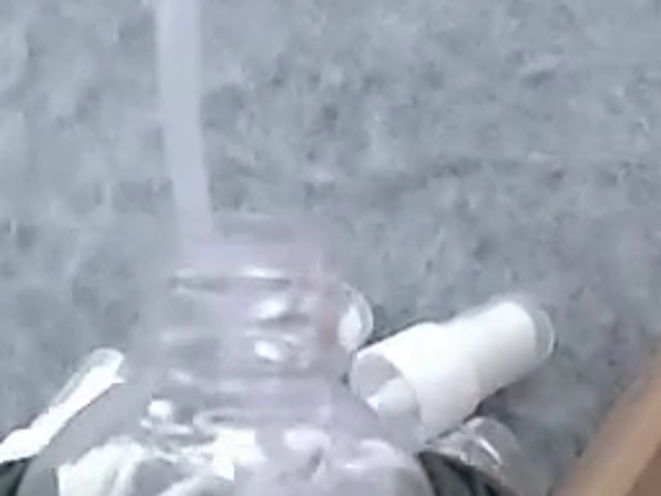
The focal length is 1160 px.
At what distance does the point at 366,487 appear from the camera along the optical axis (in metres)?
0.121

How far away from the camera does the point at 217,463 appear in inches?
4.67

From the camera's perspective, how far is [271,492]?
0.388 ft

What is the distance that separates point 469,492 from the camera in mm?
123
